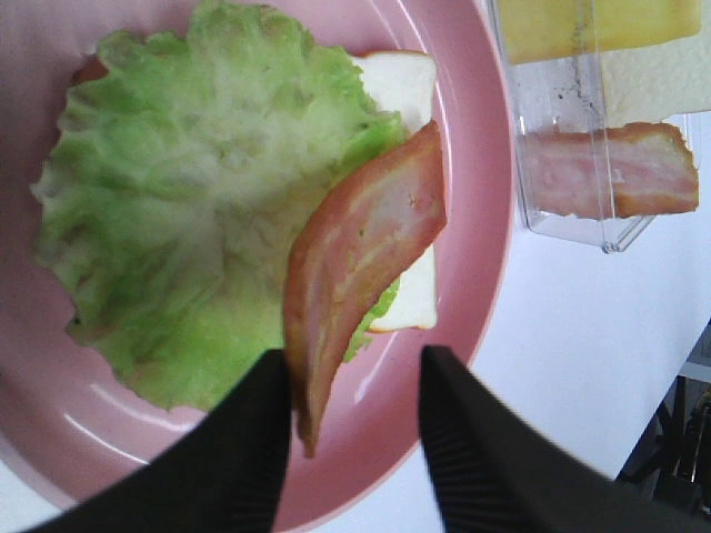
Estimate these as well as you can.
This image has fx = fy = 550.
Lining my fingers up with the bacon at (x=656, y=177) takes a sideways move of 13.4 cm right.
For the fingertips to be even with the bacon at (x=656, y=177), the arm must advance 13.3 cm.
